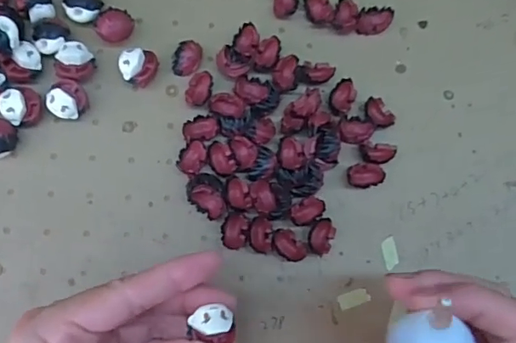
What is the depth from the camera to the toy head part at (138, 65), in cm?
27.0
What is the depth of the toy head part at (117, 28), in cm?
27.2
